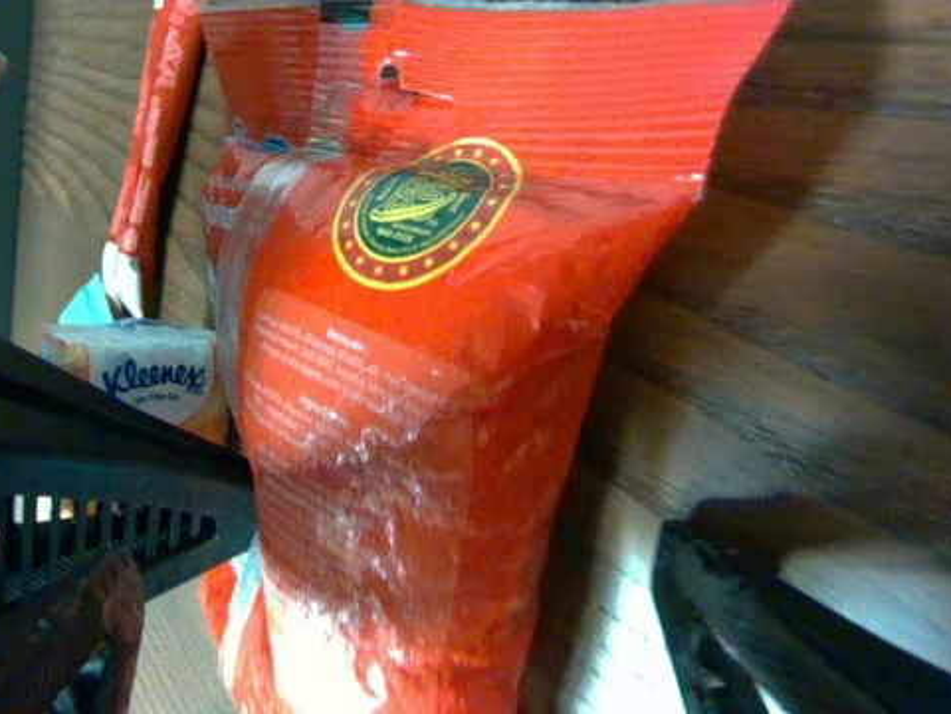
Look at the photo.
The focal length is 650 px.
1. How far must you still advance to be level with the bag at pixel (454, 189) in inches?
0.8 inches.
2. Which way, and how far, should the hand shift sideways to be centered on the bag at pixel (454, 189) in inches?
Right by 0.4 inches.
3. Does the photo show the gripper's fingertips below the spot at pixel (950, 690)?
No.
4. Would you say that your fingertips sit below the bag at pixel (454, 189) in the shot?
Yes.
